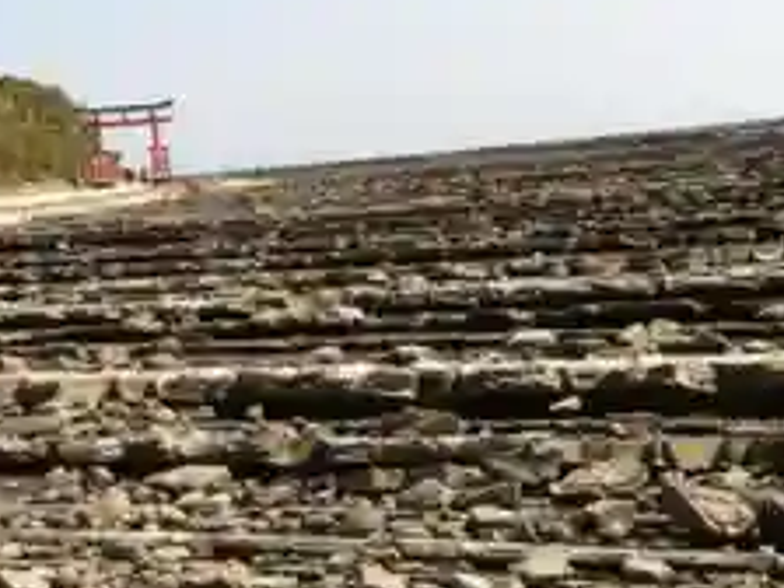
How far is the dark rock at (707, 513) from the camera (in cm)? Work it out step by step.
Opposite edges: (660, 498), (756, 527)
True size ≈ 27.7 cm
Apparent size = sqrt((756 - 660)^2 + (527 - 498)^2) = 100 px
Focal length ≈ 1720 px
Depth = focal length * true size / apparent size = 1720 * 27.7 / 100 = 476.4 cm
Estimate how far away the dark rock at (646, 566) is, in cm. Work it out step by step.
Opposite edges: (619, 565), (673, 570)
True size ≈ 13.9 cm
Apparent size = sqrt((673 - 619)^2 + (570 - 565)^2) = 54 px
Depth = focal length * true size / apparent size = 1720 * 13.9 / 54 = 442.7 cm
